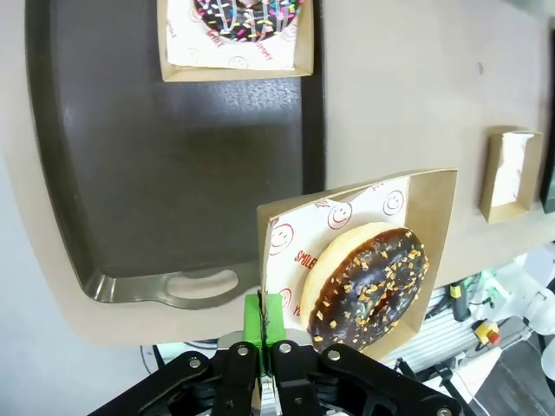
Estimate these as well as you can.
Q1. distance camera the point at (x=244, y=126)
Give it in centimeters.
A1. 30.4cm

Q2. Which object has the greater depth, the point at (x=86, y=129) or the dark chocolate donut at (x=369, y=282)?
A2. the point at (x=86, y=129)

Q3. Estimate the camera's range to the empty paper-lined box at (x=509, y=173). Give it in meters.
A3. 0.420m

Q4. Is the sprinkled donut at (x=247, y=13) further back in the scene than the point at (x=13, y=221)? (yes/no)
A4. no

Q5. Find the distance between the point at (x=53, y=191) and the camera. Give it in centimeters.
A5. 27.2cm

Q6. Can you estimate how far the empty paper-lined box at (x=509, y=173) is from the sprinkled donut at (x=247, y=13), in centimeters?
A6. 47.4cm

